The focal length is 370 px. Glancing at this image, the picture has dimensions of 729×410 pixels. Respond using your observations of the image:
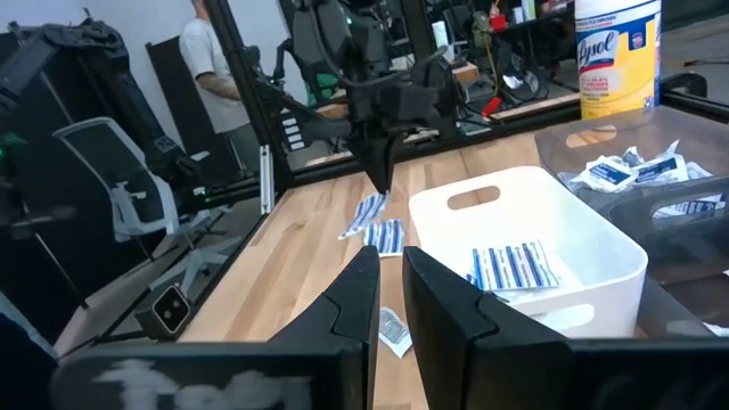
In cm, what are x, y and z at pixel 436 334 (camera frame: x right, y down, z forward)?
(1.6, 2.7, 7.8)

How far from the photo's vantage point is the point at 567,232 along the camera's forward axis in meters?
0.334

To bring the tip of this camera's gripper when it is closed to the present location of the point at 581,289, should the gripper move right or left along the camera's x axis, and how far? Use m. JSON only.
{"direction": "right", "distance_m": 0.116}

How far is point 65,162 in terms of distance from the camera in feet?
8.355

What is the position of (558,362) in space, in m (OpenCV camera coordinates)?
(0.021, 0.017, 0.040)

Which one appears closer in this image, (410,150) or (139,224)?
(410,150)

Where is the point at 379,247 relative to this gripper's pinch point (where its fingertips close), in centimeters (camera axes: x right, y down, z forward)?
(1.1, 3.8, 36.9)

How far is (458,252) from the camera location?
403 millimetres

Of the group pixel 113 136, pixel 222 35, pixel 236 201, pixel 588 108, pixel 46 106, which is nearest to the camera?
pixel 588 108

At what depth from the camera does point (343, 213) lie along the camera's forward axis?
61.7cm

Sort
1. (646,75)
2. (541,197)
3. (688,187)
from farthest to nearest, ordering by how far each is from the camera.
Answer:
(646,75) > (541,197) > (688,187)

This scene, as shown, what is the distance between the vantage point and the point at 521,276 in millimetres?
329

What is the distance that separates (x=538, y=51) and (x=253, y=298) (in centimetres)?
394.2

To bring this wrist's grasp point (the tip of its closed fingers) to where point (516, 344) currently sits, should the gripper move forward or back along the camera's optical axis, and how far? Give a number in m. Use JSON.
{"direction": "back", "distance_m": 0.055}

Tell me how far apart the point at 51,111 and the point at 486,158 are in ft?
9.936

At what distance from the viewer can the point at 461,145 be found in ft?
2.437

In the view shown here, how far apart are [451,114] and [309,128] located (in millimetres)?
406

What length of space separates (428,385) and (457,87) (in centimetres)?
68.7

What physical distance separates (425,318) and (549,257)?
1.076ft

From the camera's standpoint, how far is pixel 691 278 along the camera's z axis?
29.4 centimetres

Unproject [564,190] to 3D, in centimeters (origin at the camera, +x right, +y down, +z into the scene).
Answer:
(17.5, -1.1, 32.1)

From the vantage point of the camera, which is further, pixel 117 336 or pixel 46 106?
pixel 46 106

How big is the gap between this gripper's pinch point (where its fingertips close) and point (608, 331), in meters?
0.199

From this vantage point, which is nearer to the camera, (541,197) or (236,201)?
(541,197)

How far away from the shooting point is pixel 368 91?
41.5 centimetres

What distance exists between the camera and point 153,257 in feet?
9.999

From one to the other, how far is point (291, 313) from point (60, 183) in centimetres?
290.5
